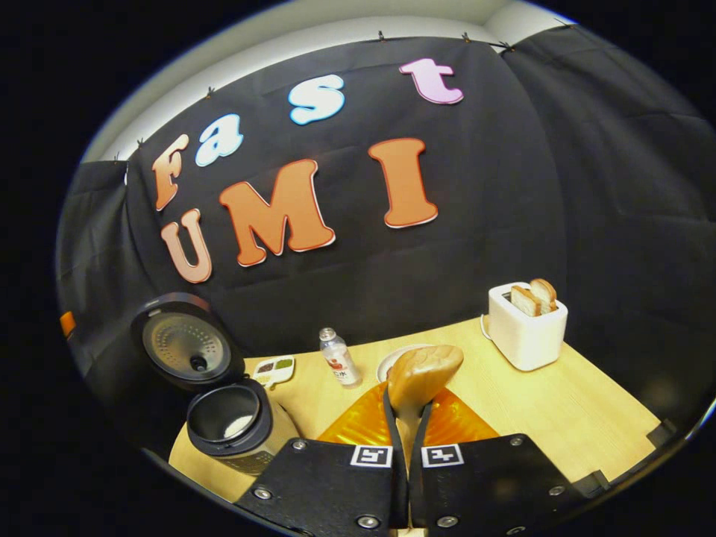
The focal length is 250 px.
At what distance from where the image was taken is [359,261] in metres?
0.738

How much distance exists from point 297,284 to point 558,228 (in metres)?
0.945

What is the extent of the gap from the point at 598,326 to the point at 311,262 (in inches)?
40.46

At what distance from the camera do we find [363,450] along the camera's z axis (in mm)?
62

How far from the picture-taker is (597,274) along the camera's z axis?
476 mm

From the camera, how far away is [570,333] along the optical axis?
61.8cm

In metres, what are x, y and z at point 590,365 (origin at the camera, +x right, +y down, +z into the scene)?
(0.495, 0.246, 0.287)

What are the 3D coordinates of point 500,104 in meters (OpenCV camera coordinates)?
(0.448, -0.670, 0.523)

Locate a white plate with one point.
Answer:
[391, 359]

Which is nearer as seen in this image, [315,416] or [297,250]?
[315,416]

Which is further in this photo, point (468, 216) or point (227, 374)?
point (468, 216)

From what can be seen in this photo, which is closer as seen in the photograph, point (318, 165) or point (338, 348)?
point (338, 348)

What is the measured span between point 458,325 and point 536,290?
0.347 m

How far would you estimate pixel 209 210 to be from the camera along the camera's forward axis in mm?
724

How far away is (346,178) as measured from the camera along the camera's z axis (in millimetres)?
668

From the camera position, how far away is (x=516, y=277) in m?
0.692

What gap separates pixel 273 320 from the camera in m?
0.831

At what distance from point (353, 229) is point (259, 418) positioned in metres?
0.605

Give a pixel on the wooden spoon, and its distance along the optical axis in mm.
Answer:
(423,374), 96 mm
